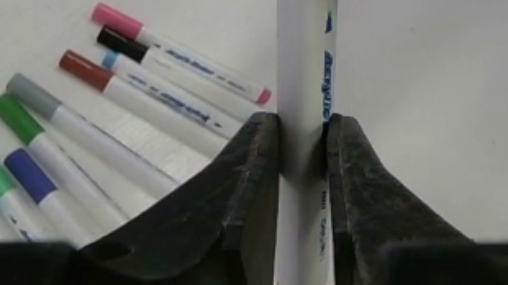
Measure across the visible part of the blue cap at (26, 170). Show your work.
Actual size ≈ 3.0 cm
Edge pixels: (11, 152), (46, 195)
Size in pixels = sqrt((46 - 11)^2 + (195 - 152)^2) = 55 px
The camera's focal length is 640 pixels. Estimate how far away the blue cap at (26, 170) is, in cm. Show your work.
Depth = focal length * actual size / size in pixels = 640 * 3.0 / 55 = 34.9 cm
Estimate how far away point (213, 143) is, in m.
0.391
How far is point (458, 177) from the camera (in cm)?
46.7
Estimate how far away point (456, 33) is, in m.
0.528
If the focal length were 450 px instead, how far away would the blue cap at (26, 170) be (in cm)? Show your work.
Depth = focal length * actual size / size in pixels = 450 * 3.0 / 55 = 24.5 cm
